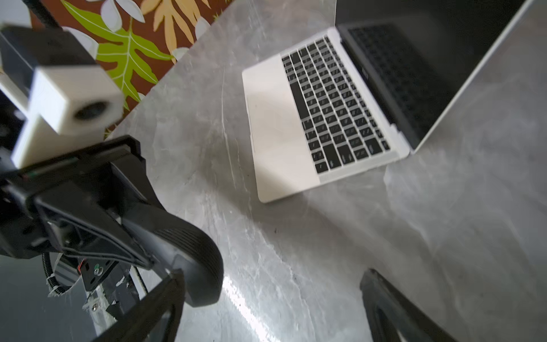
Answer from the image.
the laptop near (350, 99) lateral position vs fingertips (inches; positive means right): +5
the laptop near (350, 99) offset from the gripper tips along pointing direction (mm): 263
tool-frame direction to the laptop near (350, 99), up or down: up
